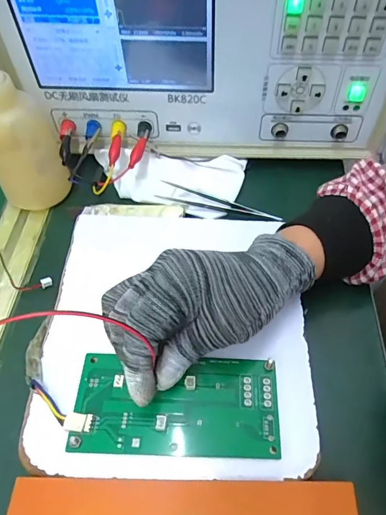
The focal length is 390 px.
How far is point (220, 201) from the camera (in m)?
0.37
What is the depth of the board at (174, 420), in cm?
26.0
